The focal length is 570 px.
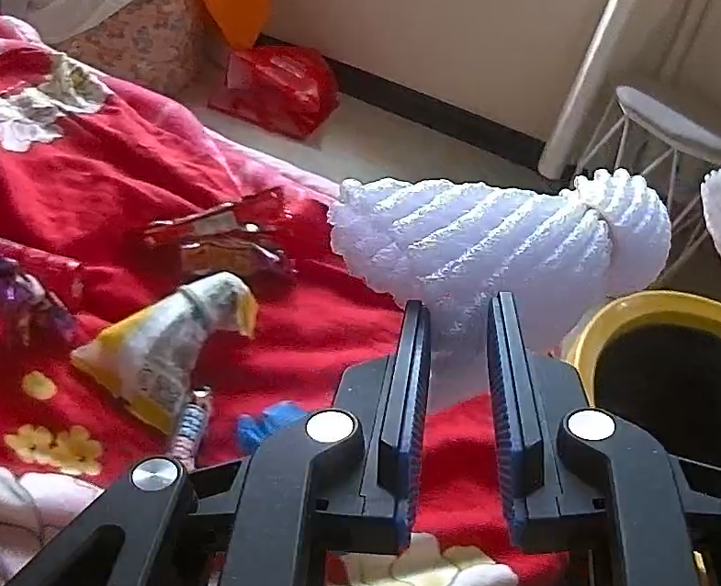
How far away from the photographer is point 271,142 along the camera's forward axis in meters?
1.431

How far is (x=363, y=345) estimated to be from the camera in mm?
354

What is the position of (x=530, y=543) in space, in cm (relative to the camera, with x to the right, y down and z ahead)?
(2.2, 3.7, 7.3)

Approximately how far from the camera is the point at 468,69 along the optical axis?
1496 millimetres

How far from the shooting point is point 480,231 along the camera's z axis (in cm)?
13.8

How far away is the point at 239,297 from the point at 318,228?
10.1 cm

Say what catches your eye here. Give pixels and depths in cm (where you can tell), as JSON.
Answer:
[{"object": "yellow-and-white snack bag", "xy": [172, 346], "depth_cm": 28.6}, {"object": "large white foam fruit net", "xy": [490, 243]}, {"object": "purple wrapper", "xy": [28, 292], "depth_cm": 26.4}]

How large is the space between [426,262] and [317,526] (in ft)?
0.245

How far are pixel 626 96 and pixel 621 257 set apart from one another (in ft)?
3.558

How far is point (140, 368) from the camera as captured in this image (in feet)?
0.912

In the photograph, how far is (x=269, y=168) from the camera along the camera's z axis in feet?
1.497

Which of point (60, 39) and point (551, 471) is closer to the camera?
point (551, 471)

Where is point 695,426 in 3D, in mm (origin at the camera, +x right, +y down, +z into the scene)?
(295, 135, 441)

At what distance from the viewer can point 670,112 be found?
1014mm

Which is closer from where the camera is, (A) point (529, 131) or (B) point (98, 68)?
(B) point (98, 68)

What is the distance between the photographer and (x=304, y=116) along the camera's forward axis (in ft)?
4.798

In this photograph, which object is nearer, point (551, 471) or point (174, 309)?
point (551, 471)

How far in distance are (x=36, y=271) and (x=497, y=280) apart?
27.5 cm
